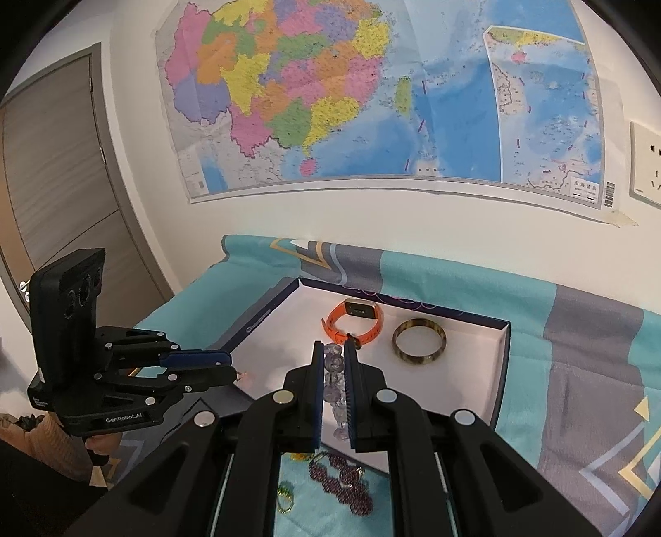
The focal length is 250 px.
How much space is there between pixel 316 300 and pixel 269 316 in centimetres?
7.2

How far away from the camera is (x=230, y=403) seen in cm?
25.2

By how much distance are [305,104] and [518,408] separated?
455 mm

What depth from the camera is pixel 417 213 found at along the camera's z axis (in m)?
0.31

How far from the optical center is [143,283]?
3.802ft

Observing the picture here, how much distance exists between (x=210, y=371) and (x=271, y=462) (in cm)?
13.5

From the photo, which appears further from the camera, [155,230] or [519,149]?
[155,230]

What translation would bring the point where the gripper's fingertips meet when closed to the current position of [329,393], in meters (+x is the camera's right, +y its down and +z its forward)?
(-0.003, 0.024, 0.003)

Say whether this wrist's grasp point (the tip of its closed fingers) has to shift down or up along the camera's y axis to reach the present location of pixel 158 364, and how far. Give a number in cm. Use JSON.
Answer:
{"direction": "down", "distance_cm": 3.1}

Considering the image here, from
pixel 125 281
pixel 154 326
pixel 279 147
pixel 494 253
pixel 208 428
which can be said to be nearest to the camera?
pixel 208 428

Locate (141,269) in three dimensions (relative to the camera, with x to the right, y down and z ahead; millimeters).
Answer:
(-1076, -94, 1138)

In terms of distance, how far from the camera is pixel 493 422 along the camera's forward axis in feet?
0.50

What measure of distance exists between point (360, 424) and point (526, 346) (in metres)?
0.26

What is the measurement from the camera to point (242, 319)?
377mm

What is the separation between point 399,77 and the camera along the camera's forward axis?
21.0cm

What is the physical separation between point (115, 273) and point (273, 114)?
1292 mm

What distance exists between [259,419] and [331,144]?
34.9cm

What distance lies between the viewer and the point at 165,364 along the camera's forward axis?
161 mm

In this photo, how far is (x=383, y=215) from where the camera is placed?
1.126 feet

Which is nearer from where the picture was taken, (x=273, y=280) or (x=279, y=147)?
(x=279, y=147)

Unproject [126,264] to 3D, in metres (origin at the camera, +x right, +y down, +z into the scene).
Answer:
(-1.134, -0.114, 1.054)

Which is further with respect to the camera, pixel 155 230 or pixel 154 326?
pixel 155 230

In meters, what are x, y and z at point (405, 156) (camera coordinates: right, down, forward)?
(0.091, -0.159, 0.274)

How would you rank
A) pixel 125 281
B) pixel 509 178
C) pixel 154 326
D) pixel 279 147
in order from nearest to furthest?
pixel 509 178 → pixel 279 147 → pixel 154 326 → pixel 125 281

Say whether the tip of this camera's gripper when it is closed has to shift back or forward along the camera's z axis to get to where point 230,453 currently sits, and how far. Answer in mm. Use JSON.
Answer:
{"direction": "back", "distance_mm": 64}

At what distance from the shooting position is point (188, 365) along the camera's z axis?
0.17 m

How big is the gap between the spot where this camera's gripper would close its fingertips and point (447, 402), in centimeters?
15.1
